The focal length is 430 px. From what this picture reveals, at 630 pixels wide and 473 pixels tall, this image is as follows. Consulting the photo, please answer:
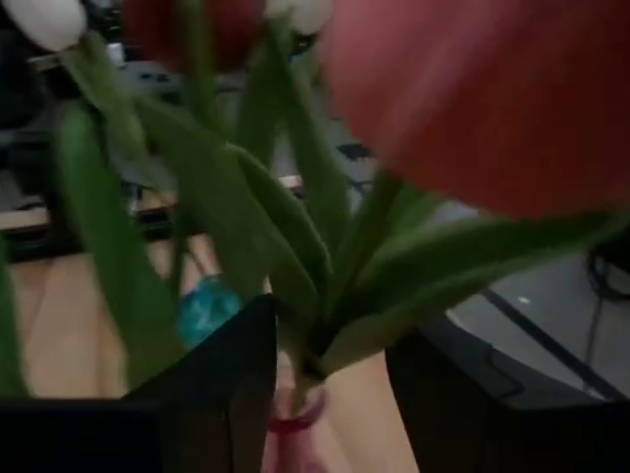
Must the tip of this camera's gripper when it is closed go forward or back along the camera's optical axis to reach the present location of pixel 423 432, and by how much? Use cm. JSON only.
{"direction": "back", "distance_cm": 2.8}

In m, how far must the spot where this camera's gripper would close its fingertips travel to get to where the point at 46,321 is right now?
0.44

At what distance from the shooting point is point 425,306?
8.4 cm

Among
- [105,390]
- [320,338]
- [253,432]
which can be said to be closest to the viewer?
[253,432]

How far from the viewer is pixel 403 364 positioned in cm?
8.9

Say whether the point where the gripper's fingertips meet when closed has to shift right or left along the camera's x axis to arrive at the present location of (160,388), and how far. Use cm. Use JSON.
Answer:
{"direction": "left", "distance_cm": 2.7}

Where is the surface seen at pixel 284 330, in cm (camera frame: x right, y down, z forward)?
(-0.8, 2.3, 10.4)

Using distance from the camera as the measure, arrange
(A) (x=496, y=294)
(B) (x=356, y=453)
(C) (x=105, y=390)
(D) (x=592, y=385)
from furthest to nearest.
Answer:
(A) (x=496, y=294), (D) (x=592, y=385), (C) (x=105, y=390), (B) (x=356, y=453)

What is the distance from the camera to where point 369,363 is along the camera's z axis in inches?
15.41

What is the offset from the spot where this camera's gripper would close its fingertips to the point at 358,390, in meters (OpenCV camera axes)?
(0.032, 0.112, 0.254)

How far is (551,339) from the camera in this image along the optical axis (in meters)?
1.64

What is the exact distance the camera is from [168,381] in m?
0.06

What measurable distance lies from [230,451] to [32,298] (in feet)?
1.67

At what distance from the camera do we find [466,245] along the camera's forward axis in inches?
3.15

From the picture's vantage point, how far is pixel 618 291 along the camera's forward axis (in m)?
1.92

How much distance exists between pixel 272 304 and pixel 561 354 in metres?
1.78

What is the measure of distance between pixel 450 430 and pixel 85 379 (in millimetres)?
383

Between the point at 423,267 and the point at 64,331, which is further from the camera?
the point at 64,331

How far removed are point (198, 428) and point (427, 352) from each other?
0.153ft

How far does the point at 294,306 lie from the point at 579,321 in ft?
6.48

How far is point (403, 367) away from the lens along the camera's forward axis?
8.9cm

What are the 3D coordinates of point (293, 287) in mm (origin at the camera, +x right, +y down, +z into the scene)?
(-5, 12, 101)

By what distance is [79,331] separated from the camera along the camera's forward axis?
0.42 meters

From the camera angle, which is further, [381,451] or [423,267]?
[381,451]

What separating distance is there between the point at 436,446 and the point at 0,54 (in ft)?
1.25

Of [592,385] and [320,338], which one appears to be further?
[592,385]

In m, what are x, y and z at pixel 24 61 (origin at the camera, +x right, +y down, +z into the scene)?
(-0.230, -0.138, 0.322)
